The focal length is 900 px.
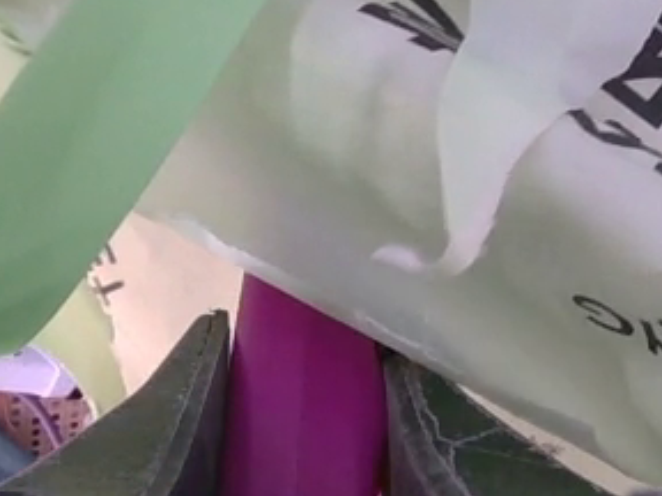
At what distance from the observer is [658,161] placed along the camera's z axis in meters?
0.119

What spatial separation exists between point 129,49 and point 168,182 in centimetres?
3.0

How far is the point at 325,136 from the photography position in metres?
0.119

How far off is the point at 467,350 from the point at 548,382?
0.011 meters

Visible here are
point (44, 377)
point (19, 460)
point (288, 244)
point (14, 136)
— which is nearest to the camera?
point (14, 136)

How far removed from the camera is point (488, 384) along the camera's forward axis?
0.384ft

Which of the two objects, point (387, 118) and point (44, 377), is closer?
point (387, 118)

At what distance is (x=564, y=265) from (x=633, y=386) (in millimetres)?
19

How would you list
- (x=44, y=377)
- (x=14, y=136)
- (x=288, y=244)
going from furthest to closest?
(x=44, y=377) > (x=288, y=244) > (x=14, y=136)

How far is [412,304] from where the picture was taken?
119 millimetres

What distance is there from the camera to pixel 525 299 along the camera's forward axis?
0.114 m

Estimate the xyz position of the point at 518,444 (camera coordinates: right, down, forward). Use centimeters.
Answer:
(1.9, 2.0, 9.3)

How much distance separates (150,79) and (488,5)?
4.4cm

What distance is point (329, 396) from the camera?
0.115 meters

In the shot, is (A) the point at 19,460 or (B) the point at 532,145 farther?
(A) the point at 19,460

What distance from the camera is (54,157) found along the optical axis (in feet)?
0.343

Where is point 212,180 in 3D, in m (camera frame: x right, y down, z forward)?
(-0.017, -0.010, 0.127)

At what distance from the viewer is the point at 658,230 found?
0.110m

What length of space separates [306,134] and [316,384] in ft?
0.108

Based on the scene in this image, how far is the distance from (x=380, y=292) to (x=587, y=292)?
0.088 feet

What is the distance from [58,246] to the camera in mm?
112

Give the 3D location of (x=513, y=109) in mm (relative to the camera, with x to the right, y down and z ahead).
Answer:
(23, -17, 111)

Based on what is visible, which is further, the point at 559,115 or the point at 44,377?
the point at 44,377
